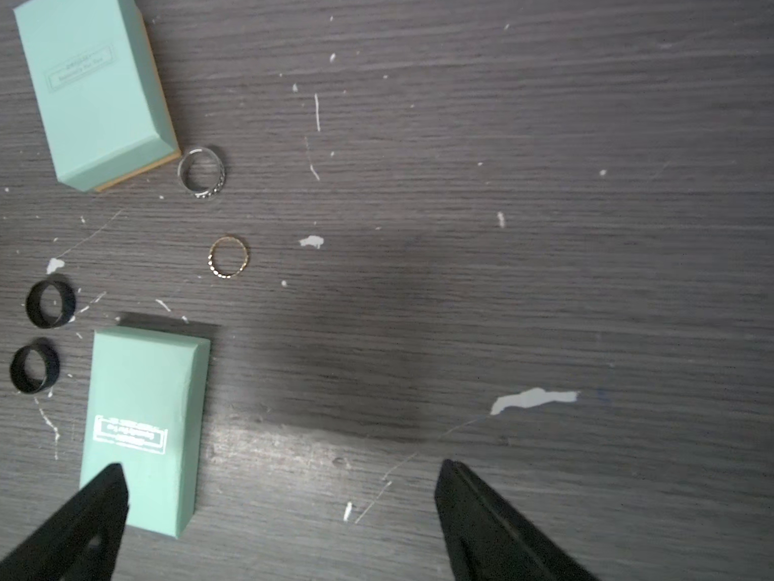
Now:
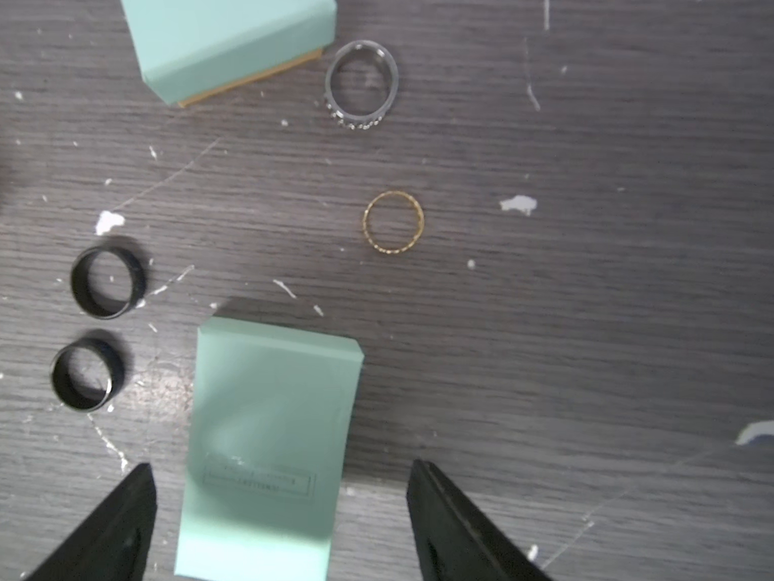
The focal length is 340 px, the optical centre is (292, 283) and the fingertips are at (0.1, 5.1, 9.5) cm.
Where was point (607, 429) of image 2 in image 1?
[391, 404]
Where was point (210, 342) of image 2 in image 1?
[100, 337]
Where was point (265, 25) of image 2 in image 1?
[123, 148]
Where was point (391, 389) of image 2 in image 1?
[236, 375]
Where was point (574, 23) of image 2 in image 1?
[335, 126]
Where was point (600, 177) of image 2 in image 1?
[363, 221]
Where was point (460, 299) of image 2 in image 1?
[278, 308]
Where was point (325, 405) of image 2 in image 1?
[172, 383]
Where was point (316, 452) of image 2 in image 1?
[166, 415]
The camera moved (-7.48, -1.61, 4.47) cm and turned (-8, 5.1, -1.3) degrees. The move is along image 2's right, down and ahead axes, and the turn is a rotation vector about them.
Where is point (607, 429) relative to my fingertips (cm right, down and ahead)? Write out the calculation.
In image 1: (391, 404)
Lens distortion: small
Corrected for the turn = (391, 404) rotated by (8, -5.1, 1.3) degrees = (354, 353)
Parallax in x = 354 - 607 = -253 px
Pixels from centre = 354 - 292 = 62 px
Depth = (focal length × move right - pixels from centre × move ahead) / parallax = (340 × (-7.48) - 62 × 4.47) / (-253) = (-2543.2 - 277.14) / (-253) = -2820.34 / (-253) = 11.1 cm
Right of the camera ≈ 10.3 cm
Down from the camera ≈ 4.5 cm
From the fingertips = (right, down, depth) - fingertips = (10.3, 4.5, 11.1) - (0.1, 5.1, 9.5) = (10.2, -0.6, 1.6) cm
Between the fingers? no
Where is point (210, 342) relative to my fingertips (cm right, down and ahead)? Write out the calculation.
In image 1: (100, 337)
Lens distortion: small
Corrected for the turn = (100, 337) rotated by (8, -5.1, 1.3) degrees = (60, 286)
Parallax in x = 60 - 210 = -150 px
Pixels from centre = 60 - 292 = -232 px
Depth = (focal length × move right - pixels from centre × move ahead) / parallax = (340 × (-7.48) - (-232) × 4.47) / (-150) = (-2543.2 - (-1037.04)) / (-150) = -1506.16 / (-150) = 10.0 cm
Right of the camera = (x - centre x) × depth / focal length = (210 - 292) × 10.0 / 340 = -2.4 cm
Down from the camera = (y - centre y) × depth / focal length = (342 - 283) × 10.0 / 340 = 1.7 cm
From the fingertips = (right, down, depth) - fingertips = (-2.4, 1.7, 10.0) - (0.1, 5.1, 9.5) = (-2.5, -3.4, 0.5) cm
Between the fingers? no
